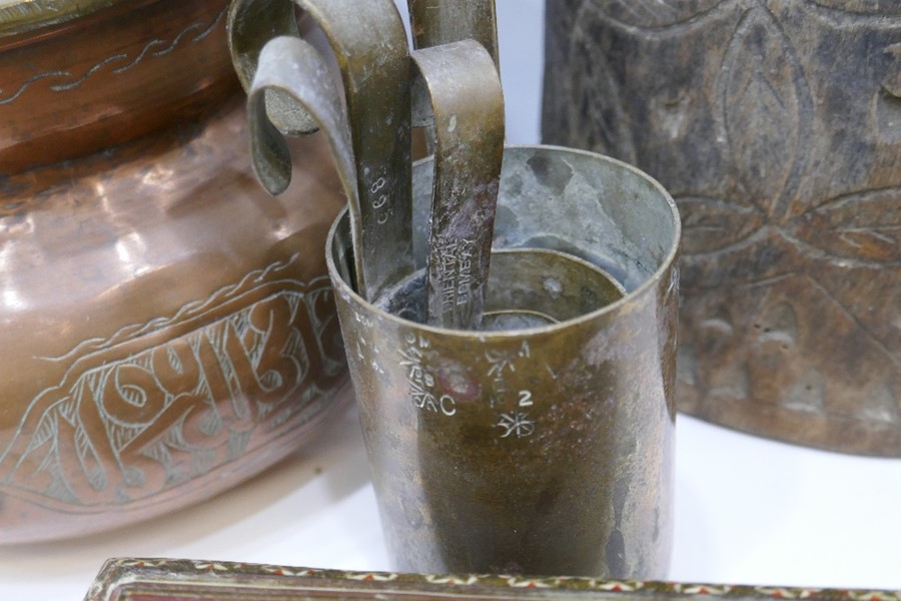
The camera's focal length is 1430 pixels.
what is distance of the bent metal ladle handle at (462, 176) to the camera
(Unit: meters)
0.346 meters.
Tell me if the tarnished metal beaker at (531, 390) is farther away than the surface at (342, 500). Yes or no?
No.
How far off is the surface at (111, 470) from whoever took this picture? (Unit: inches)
15.2 inches.
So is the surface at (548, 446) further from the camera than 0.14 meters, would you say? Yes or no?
Yes.
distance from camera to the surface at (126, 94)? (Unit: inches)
14.4 inches.
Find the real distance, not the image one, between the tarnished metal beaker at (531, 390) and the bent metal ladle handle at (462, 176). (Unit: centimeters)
5.7 centimeters.
